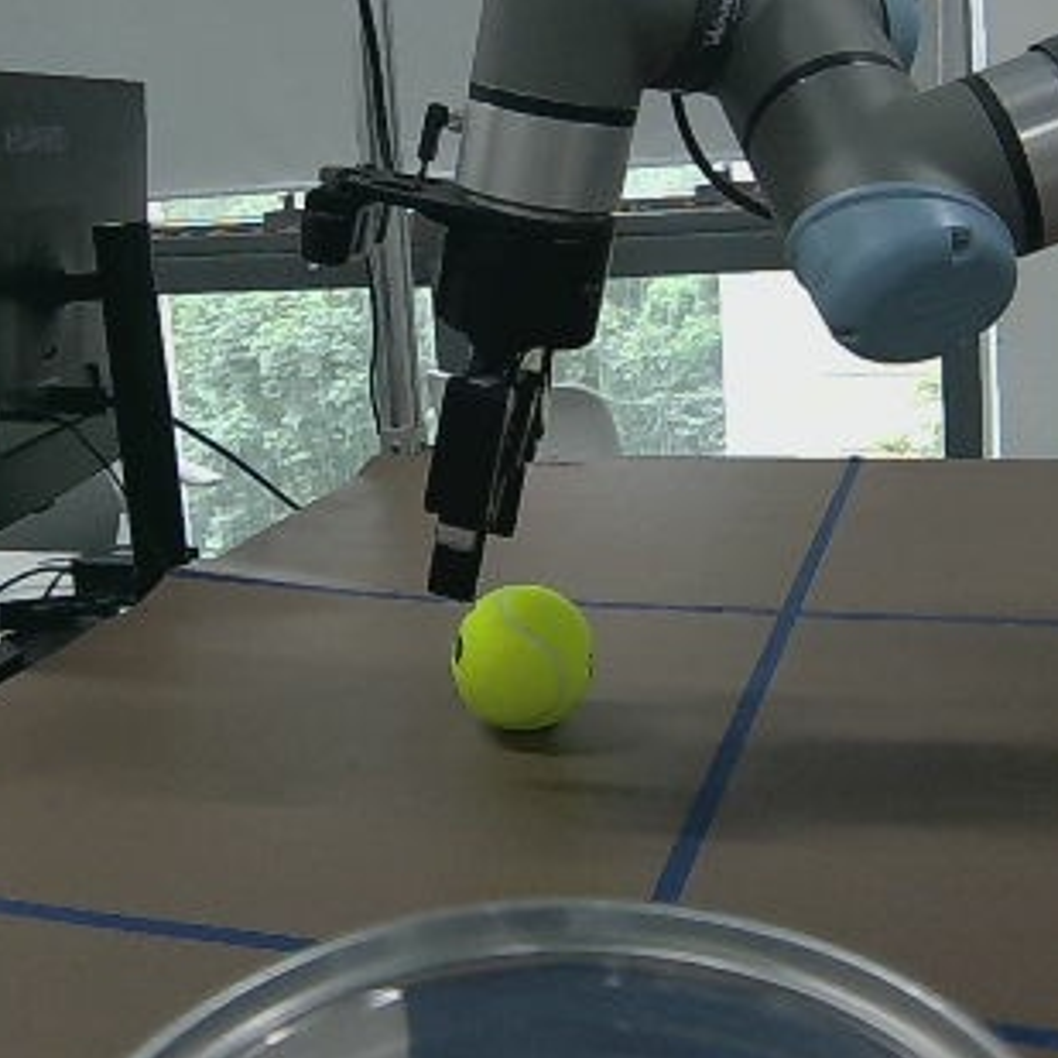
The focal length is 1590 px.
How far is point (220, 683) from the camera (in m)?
0.842
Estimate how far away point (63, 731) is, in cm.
79.0
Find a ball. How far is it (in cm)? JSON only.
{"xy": [522, 665], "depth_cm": 72.7}
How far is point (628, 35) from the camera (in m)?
0.636
